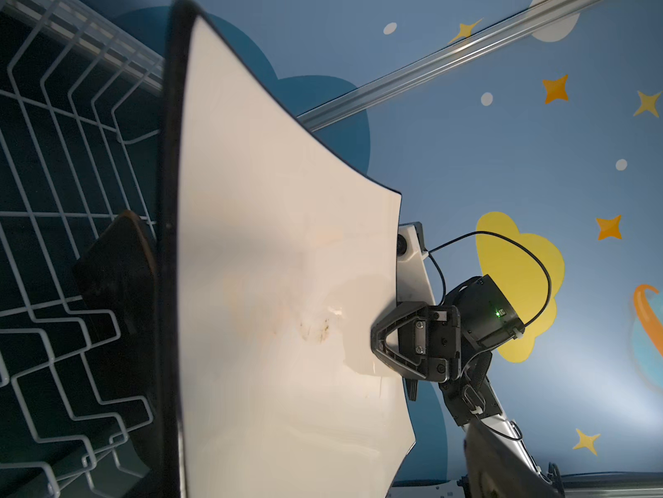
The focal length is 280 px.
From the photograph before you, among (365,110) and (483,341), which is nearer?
(483,341)

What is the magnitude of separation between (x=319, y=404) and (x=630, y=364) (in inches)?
33.80

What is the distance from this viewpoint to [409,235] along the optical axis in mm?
266

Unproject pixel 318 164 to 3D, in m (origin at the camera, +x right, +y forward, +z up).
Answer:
(-0.005, 0.113, 0.030)

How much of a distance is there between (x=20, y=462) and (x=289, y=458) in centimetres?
28.5

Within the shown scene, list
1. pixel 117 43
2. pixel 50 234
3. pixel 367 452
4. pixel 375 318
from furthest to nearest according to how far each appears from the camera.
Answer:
pixel 117 43, pixel 50 234, pixel 375 318, pixel 367 452

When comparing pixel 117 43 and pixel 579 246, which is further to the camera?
pixel 579 246

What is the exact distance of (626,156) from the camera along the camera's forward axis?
590 millimetres

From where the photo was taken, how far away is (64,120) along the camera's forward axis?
339 millimetres

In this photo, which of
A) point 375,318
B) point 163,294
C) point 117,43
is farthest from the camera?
point 117,43

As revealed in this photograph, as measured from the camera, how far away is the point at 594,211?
608 millimetres

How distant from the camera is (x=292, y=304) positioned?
4.04 inches

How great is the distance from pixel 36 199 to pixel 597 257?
3.109 feet

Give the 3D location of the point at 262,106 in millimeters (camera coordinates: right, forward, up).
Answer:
(-18, 76, 34)

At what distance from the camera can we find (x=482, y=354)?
12.26 inches

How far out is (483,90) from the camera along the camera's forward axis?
2.147ft

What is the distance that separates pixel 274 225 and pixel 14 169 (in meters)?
0.354

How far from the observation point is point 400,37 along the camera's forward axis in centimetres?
56.3

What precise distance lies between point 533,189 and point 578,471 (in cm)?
65.8

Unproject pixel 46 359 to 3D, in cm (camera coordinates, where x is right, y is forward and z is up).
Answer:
(-26.8, 25.7, -9.6)

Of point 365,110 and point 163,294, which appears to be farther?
point 365,110

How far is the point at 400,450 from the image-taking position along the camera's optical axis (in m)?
0.210

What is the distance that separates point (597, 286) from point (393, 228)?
2.234ft
